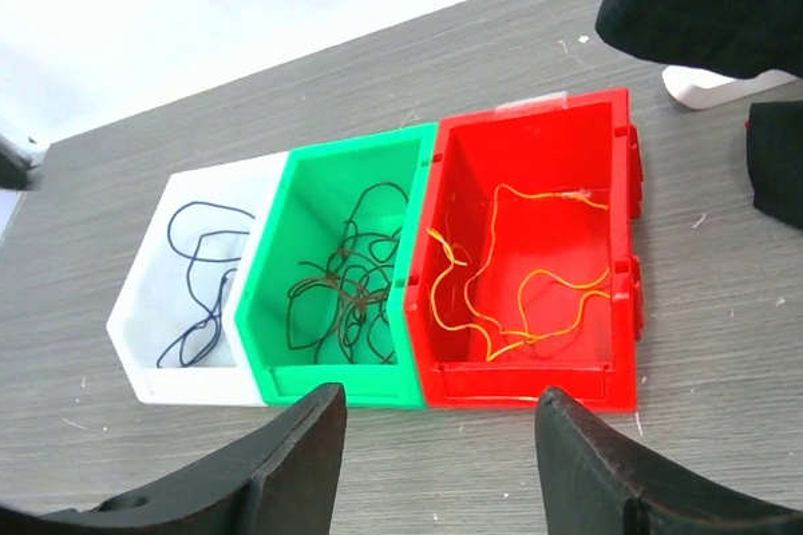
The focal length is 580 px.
Question: If this image were split down the middle into two tiles, which tile would lack the red plastic bin at (552, 147), right or left?
Answer: left

Question: Would the white bin at (157, 310) be cut away before the middle if you cropped the photo bit by bit from its right side?
Answer: no

